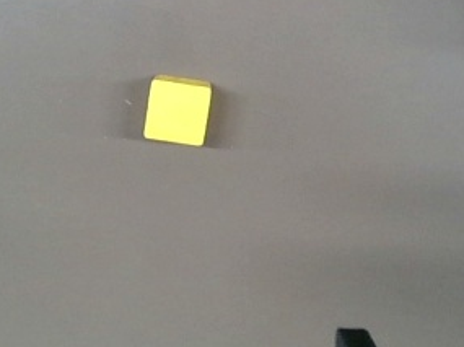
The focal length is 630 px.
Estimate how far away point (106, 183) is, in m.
0.581
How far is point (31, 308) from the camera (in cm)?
60.2
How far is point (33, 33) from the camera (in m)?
0.562
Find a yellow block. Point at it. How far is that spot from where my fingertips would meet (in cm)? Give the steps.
Where the fingertips would meet: at (156, 344), depth ≈ 16.4 cm
Yellow block: at (181, 100), depth ≈ 51.6 cm
Ahead = object depth - fingertip depth = 51.6 - 16.4 = 35.2 cm
Right of the fingertips ≈ -0.2 cm
Down from the fingertips ≈ -7.2 cm
Distance = √(ahead² + right² + down²) = √(35.2² + (-0.2)² + (-7.2)²) = 35.9 cm
